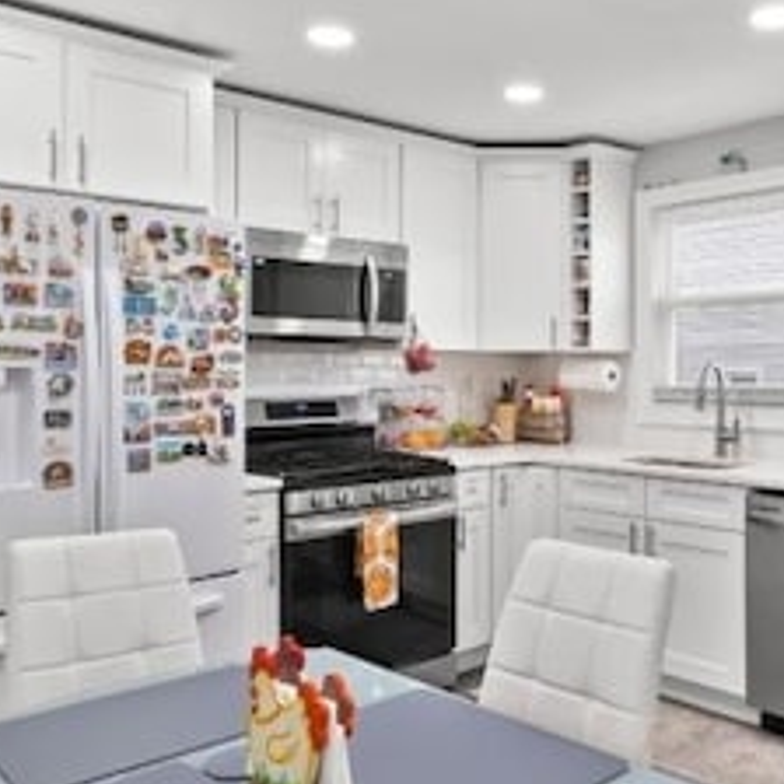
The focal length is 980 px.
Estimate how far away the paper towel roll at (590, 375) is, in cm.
488.3
